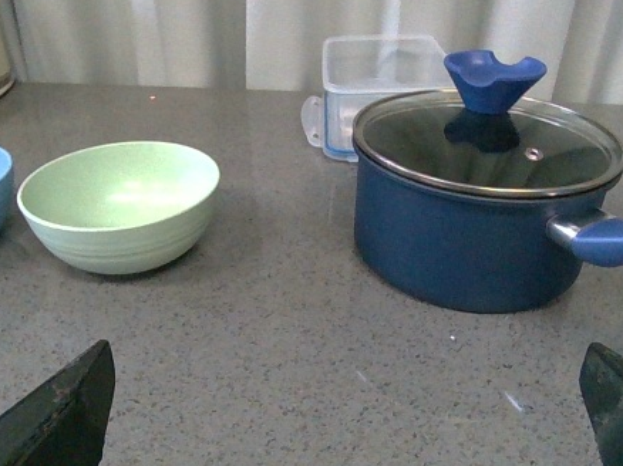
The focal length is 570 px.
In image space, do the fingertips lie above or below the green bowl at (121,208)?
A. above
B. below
B. below
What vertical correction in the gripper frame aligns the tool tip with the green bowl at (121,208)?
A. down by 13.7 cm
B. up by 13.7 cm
A. down by 13.7 cm
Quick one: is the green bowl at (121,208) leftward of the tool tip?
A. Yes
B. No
A. Yes
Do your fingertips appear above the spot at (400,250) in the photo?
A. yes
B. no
B. no
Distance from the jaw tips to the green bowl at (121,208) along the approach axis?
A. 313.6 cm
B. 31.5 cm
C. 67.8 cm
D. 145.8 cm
B. 31.5 cm
